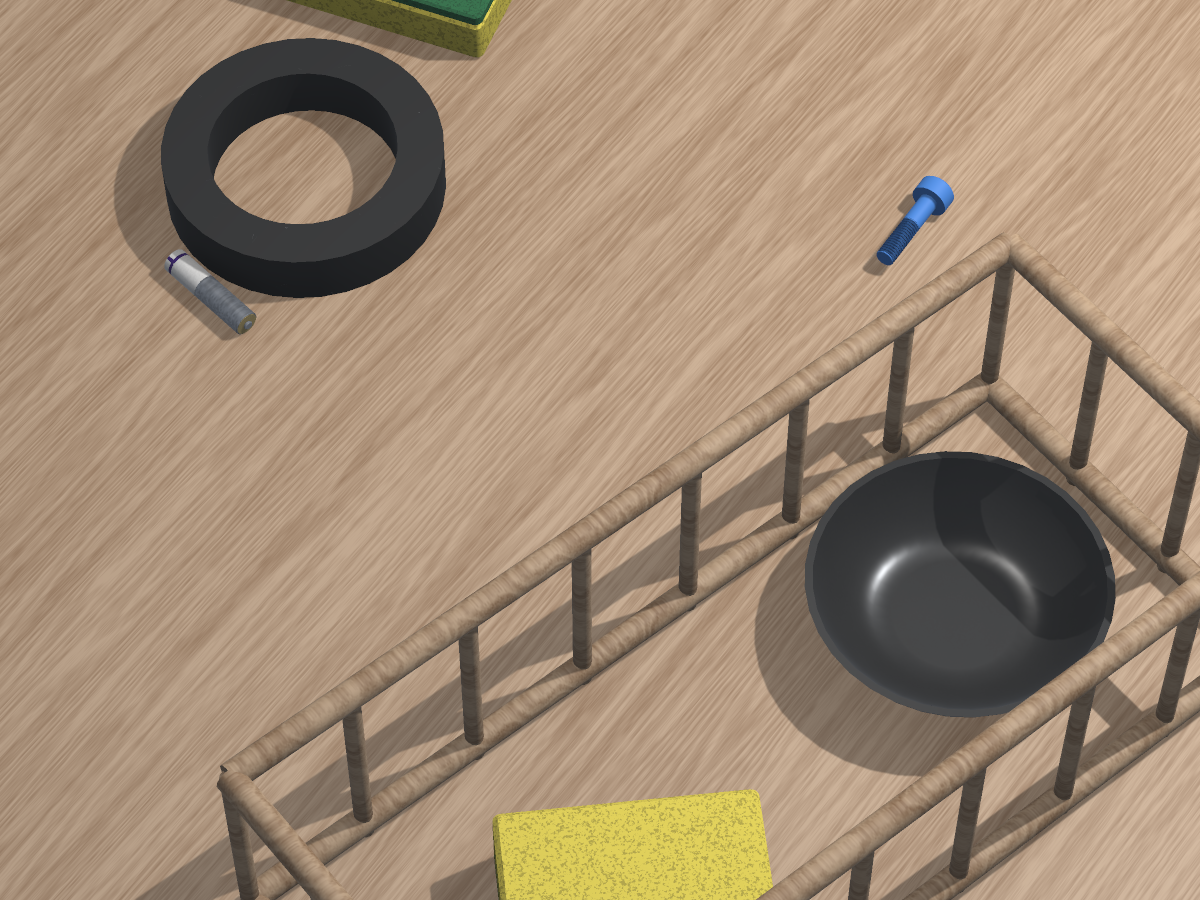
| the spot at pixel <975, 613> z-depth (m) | 1.41 |
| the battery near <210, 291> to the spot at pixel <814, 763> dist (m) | 0.31 |
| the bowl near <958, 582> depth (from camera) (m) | 1.42 |
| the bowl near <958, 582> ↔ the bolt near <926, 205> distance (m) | 0.17 |
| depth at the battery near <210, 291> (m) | 1.49 |
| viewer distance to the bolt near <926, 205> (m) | 1.51 |
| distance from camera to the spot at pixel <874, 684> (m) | 1.37 |
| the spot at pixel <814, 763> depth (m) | 1.38 |
